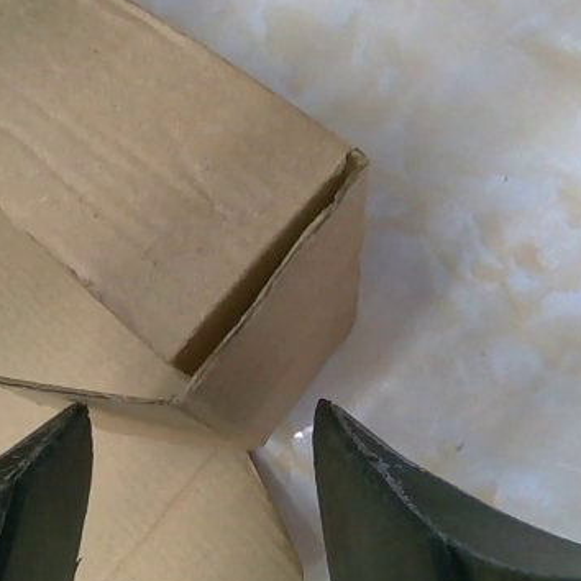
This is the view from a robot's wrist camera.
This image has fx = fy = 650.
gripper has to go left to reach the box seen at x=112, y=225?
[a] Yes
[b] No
a
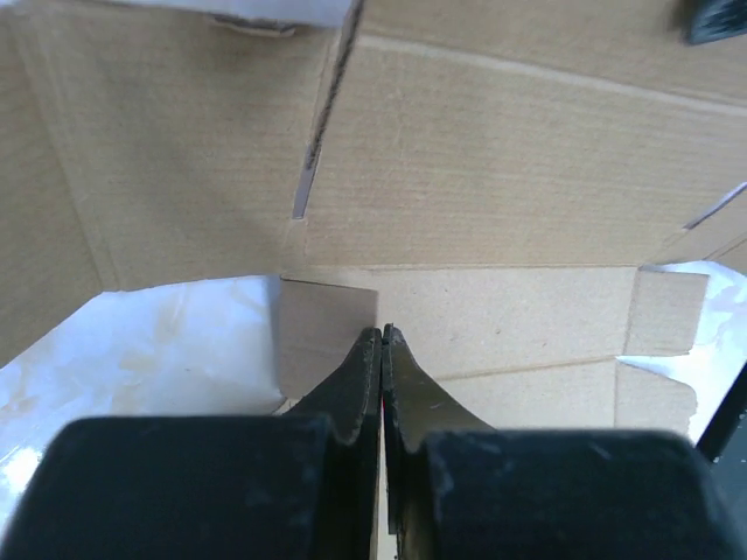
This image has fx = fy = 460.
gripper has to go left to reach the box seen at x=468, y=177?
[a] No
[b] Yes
a
